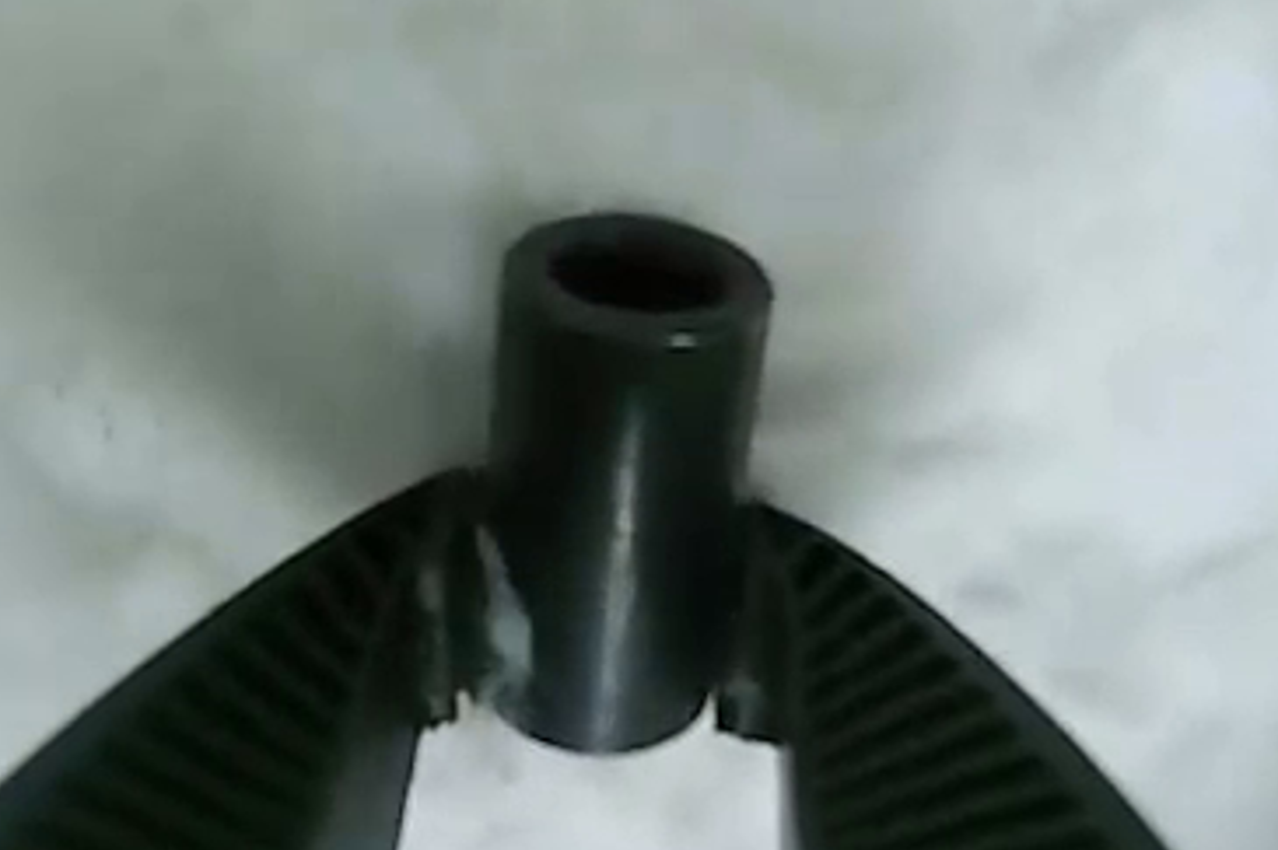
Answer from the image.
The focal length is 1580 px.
lens-to-black sleeve distance: 4 inches
